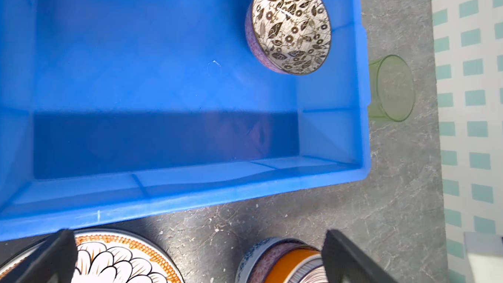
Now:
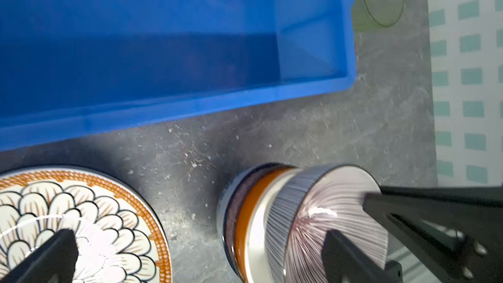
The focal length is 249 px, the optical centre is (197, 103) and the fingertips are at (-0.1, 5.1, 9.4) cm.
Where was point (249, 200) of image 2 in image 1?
[271, 280]
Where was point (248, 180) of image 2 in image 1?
[269, 257]
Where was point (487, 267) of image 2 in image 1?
out of view
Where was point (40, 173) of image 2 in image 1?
[94, 236]
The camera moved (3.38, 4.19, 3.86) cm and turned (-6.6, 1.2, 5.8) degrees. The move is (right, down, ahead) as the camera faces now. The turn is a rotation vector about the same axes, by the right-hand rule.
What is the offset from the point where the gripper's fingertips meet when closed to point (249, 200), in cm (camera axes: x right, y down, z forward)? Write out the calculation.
Match in image 1: (271, 280)
Lens distortion: small, but non-square pixels can throw off triangulation
Depth by eye ≈ 21.7 cm
Right of the camera ≈ 4.5 cm
Down from the camera ≈ 7.9 cm
From the fingertips = (right, down, depth) - fingertips = (4.5, 7.9, 21.7) - (-0.1, 5.1, 9.4) = (4.6, 2.8, 12.3) cm
Is that point where the fingertips would close? no
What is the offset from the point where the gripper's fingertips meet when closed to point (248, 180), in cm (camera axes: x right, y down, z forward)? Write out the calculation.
Match in image 1: (269, 257)
Lens distortion: small, but non-square pixels can throw off triangulation
Depth by eye ≈ 23.7 cm
Right of the camera ≈ 4.9 cm
Down from the camera ≈ 6.9 cm
From the fingertips = (right, down, depth) - fingertips = (4.9, 6.9, 23.7) - (-0.1, 5.1, 9.4) = (5.0, 1.8, 14.3) cm
Is that point where the fingertips would close? no
